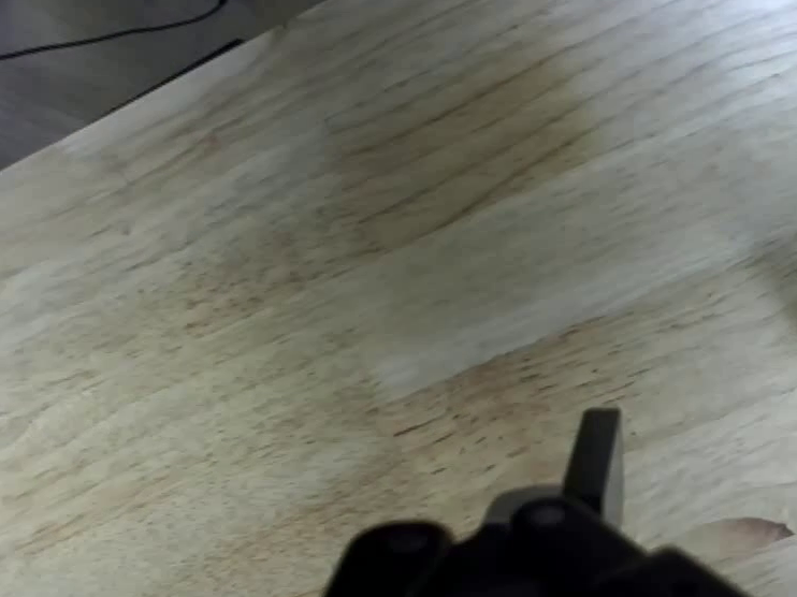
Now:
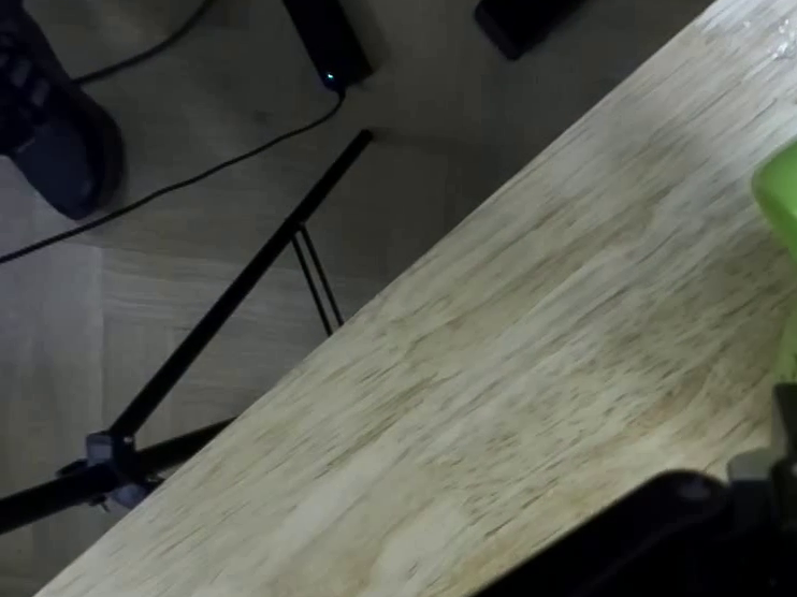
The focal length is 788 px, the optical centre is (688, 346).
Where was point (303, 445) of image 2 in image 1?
out of view
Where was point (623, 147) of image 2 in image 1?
out of view
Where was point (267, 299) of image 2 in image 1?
hidden
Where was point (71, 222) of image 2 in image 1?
out of view
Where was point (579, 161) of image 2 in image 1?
out of view
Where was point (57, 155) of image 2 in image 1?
out of view
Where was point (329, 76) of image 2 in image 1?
out of view
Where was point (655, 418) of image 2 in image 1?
out of view
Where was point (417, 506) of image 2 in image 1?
out of view
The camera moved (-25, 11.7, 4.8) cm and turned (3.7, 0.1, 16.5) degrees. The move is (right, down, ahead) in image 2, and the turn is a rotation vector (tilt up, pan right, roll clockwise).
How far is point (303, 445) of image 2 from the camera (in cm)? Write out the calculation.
Same point in image 1: out of view, so can't triangulate
Estimated depth ≈ 27.6 cm
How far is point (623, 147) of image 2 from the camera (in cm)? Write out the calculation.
Same point in image 1: out of view, so can't triangulate
Estimated depth ≈ 25.7 cm
